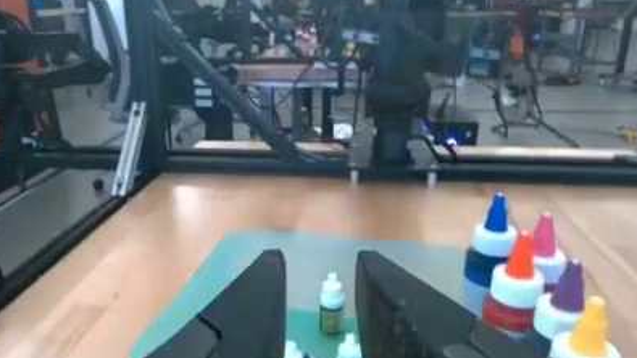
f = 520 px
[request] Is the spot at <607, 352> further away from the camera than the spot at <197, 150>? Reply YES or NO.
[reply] NO
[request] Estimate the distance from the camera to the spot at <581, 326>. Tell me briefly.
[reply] Somewhere near 0.238 m.
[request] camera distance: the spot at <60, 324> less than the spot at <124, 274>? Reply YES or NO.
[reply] YES
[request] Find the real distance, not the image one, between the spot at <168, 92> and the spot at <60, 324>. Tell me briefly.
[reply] Best guess: 0.445 m.
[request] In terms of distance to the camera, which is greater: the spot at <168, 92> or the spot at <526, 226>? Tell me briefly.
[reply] the spot at <168, 92>
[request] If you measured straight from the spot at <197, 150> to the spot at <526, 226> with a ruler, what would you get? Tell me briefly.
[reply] My estimate is 0.486 m.
